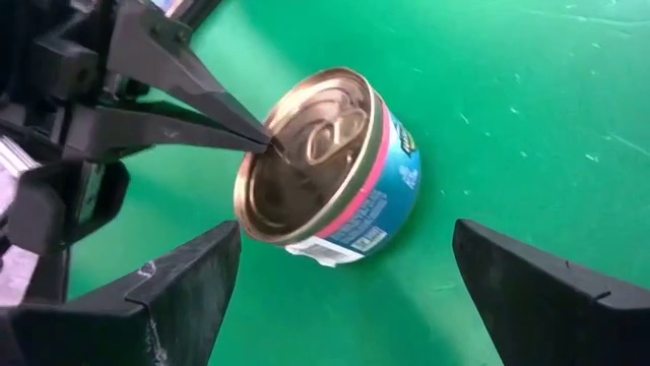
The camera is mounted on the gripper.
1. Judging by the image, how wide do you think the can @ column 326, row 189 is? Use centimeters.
7.5
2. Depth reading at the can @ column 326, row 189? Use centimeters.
13.2
